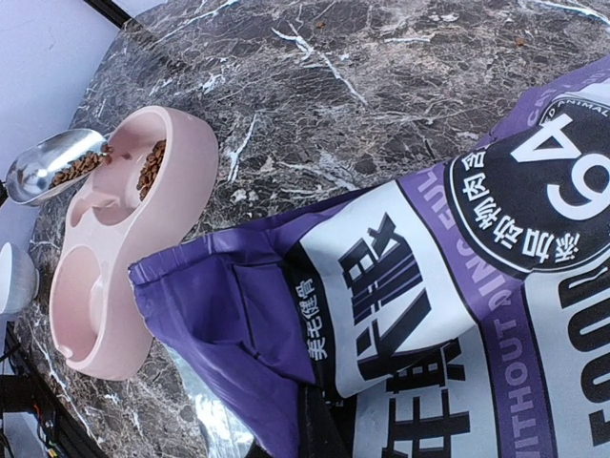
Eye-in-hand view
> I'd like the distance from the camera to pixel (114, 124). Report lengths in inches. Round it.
~17 in
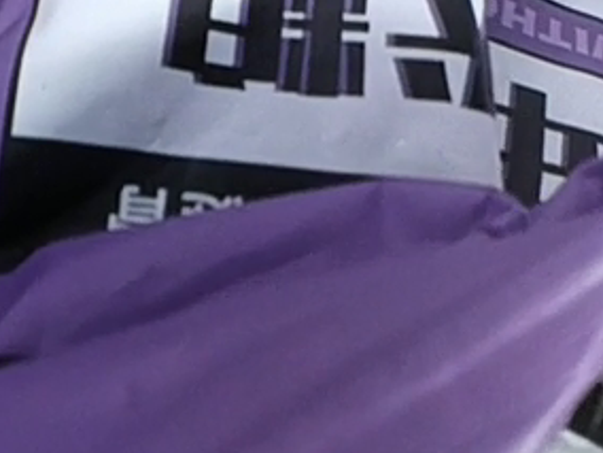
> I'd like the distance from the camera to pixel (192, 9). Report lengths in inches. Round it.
~3 in
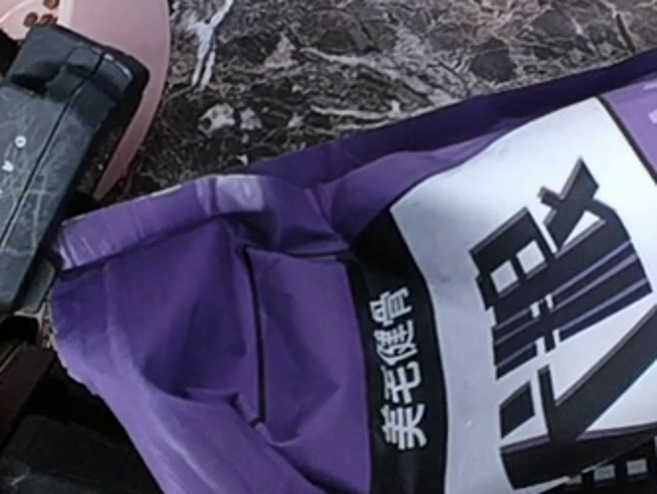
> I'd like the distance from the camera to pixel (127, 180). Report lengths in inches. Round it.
~11 in
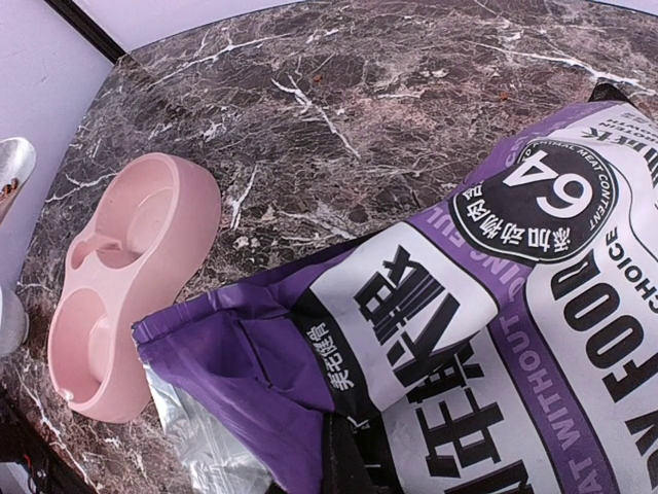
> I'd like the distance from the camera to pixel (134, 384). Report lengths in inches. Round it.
~11 in
